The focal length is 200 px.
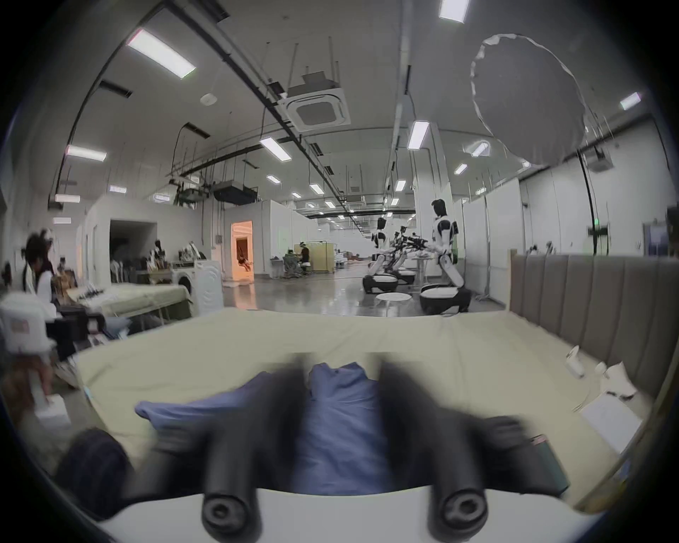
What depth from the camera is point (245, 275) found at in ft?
26.50

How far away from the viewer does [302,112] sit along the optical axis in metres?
2.66

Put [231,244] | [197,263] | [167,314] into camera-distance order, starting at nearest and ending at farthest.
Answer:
1. [167,314]
2. [197,263]
3. [231,244]

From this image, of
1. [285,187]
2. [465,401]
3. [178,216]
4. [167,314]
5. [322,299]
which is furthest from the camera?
[285,187]

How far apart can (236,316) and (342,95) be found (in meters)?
3.27

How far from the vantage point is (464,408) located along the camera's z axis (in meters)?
0.34

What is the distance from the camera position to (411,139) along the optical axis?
3.79 m

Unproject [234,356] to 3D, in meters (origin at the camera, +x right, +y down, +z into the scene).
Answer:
(-0.386, 0.311, 0.634)

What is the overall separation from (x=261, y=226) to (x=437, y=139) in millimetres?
7177

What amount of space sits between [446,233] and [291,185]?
825.4 centimetres

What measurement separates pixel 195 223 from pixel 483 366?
8.87 meters

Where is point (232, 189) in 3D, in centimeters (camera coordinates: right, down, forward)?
(-370.2, -286.0, 600.7)

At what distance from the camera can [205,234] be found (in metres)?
6.79

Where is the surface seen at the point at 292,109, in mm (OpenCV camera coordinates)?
(-768, -2666, 2553)

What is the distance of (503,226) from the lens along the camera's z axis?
2315 mm

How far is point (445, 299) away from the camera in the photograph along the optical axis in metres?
2.32

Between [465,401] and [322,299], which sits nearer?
[465,401]

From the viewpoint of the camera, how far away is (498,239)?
98.74 inches

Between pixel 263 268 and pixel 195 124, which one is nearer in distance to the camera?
pixel 195 124

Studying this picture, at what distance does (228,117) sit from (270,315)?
639.2 cm

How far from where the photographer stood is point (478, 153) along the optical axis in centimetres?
593.6

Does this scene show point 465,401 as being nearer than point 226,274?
Yes

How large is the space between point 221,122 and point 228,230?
439.1 cm
